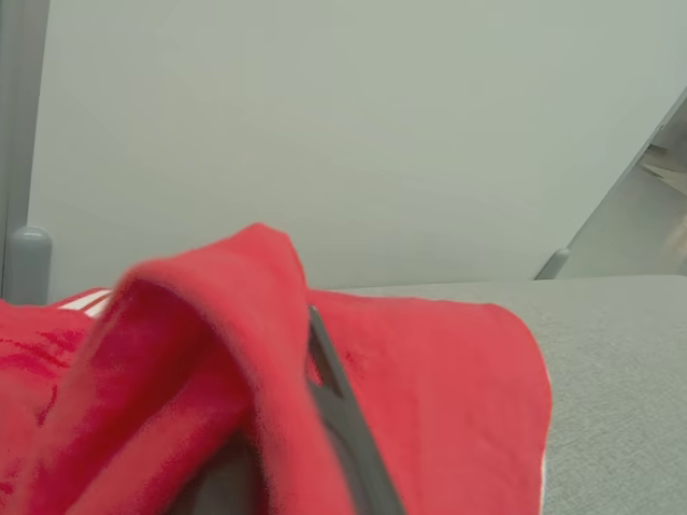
[request] Depth of pixel (283, 149) from the viewer (metres)?
[reply] 0.618 metres.
[request] Judging by depth only, is pixel (15, 237) nearer to the viewer than the pale wall panel at (328, 84)?
[reply] Yes.
[request] What distance is pixel (595, 197) from the camera at (metres)?
[reply] 1.008 metres.
[request] I want the one farther from the camera, pixel (69, 247) or pixel (316, 149).
[reply] Pixel (316, 149).
[request] In this image, which is closer: pixel (140, 192) or pixel (444, 162)?
[reply] Pixel (140, 192).
[request] Length of the straight line joining the pale wall panel at (328, 84) and pixel (15, 237) (metres)?
[reply] 0.367 metres.
[request] Measure the straight-line distance from pixel (140, 192) to pixel (444, 162). Report lengths in metres.
[reply] 0.418 metres.
